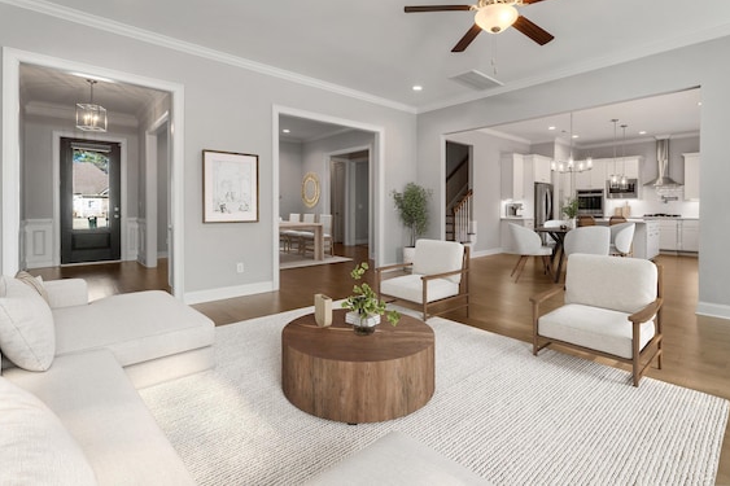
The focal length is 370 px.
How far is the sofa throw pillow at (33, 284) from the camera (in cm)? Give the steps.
Edge pixels: (15, 275), (50, 302)
Real size ≈ 29.4 cm
Size in pixels = √((50 - 15)² + (302 - 275)²) = 44 px
Distance from the camera = focal length · real size / size in pixels = 370 · 29.4 / 44 = 247.2 cm
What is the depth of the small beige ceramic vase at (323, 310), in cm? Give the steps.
Edge pixels: (322, 293), (322, 327)
Real size ≈ 22.6 cm
Size in pixels = 327 - 293 = 34 px
Distance from the camera = focal length · real size / size in pixels = 370 · 22.6 / 34 = 245.9 cm
